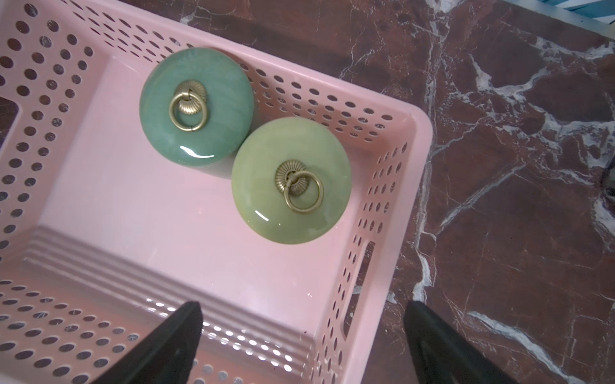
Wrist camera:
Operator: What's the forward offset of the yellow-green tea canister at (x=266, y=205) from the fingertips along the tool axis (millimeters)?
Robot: 54 mm
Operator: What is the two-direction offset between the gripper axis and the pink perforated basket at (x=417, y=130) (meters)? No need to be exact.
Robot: 0.08 m to the right, 0.06 m up
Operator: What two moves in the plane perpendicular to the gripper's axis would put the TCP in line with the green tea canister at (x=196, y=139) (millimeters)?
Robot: 71 mm to the left, 52 mm up
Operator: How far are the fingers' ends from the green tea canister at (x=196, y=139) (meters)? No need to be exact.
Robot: 0.12 m
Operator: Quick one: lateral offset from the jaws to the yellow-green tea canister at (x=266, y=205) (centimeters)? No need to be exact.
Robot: 2 cm to the left
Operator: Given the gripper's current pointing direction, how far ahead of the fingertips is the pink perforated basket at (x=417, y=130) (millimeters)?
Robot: 90 mm
